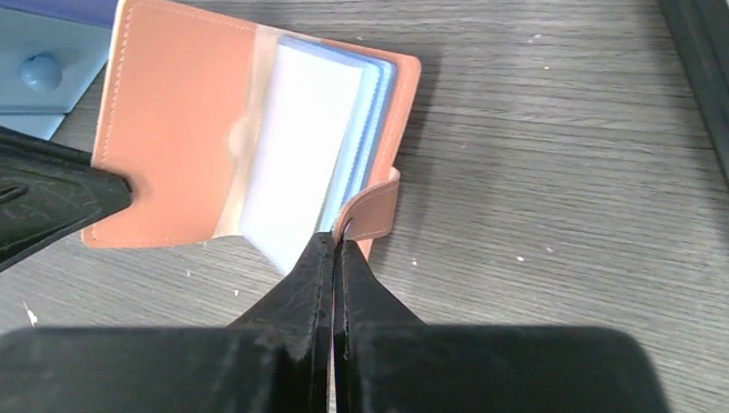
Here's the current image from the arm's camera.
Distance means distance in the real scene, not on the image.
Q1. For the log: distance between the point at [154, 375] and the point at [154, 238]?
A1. Roughly 19.2 centimetres.

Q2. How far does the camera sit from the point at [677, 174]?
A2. Roughly 17.0 centimetres.

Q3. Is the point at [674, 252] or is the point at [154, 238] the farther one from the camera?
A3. The point at [154, 238].

